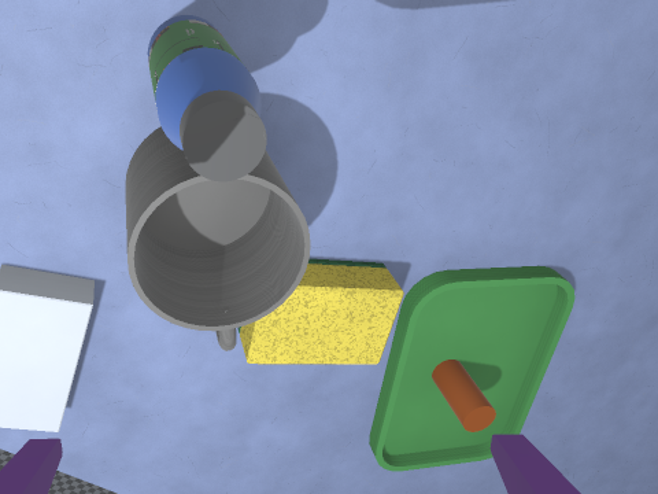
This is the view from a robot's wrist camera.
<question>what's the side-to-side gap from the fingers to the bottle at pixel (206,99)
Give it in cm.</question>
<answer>left by 2.4</answer>
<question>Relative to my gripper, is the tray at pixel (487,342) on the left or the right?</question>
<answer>right</answer>
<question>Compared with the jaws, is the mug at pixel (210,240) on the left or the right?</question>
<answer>left</answer>
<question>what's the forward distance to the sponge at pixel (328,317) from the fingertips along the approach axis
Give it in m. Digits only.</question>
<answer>0.240</answer>
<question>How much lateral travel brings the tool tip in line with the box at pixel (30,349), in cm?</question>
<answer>left by 14.6</answer>
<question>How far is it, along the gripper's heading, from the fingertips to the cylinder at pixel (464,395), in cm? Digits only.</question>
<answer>27.6</answer>
